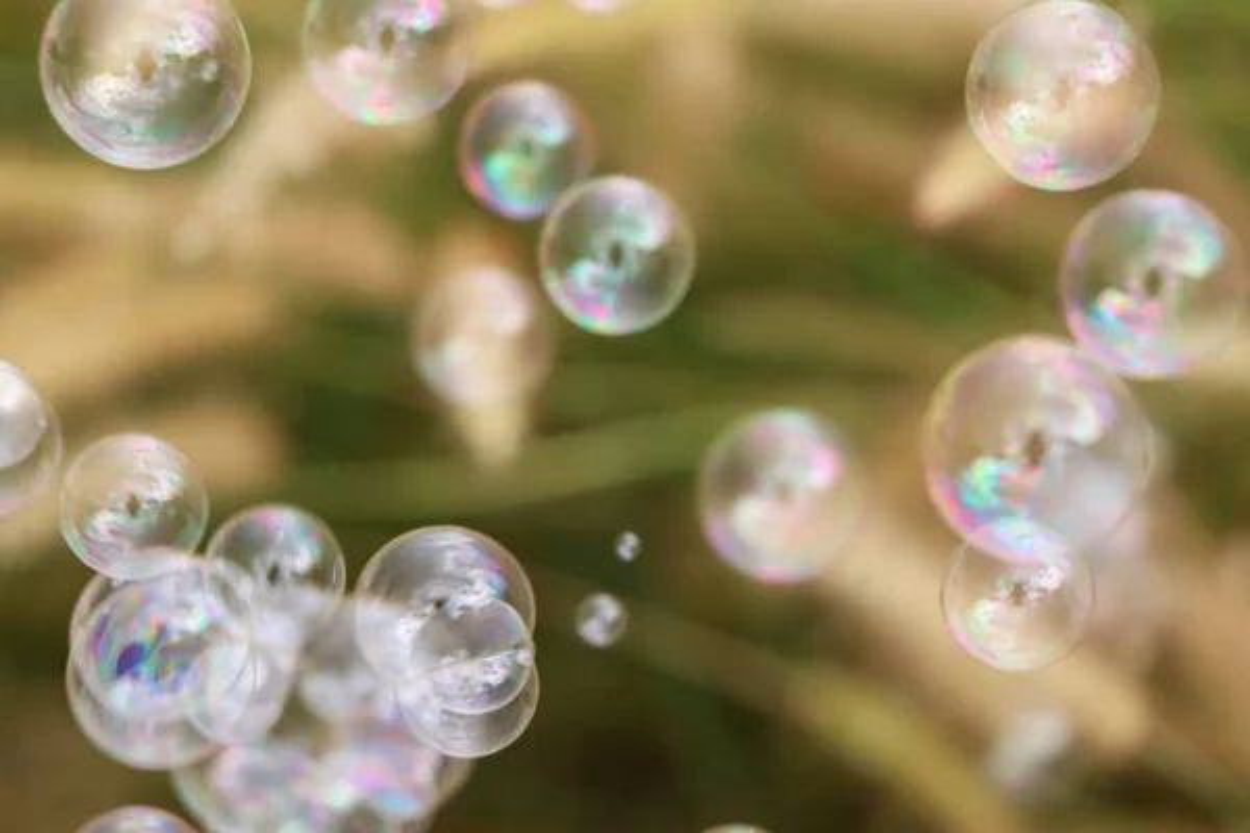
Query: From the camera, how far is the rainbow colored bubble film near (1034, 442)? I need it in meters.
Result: Roughly 0.347m.
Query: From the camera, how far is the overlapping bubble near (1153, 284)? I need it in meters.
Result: Roughly 0.353m.
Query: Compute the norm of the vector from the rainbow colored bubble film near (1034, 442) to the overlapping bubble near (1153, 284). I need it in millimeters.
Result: Estimated: 33mm.
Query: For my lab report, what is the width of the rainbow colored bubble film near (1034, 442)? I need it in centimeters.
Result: My estimate is 3.6cm.
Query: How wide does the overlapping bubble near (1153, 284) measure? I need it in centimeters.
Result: 3.0cm or so.
